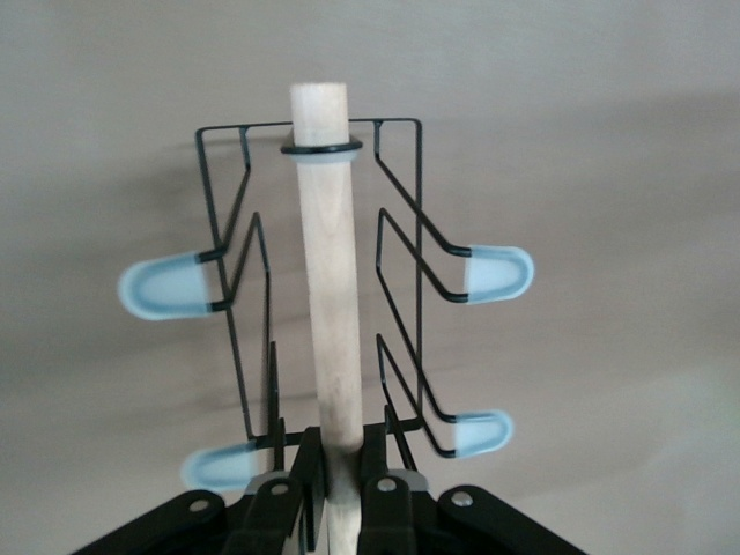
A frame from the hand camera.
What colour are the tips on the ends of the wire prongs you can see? The tips are light blue.
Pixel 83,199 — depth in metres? 0.327 meters
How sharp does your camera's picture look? Slightly soft and grainy.
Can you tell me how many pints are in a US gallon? There are eight pints in a US gallon.
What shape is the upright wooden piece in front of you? A long, straight cylinder.
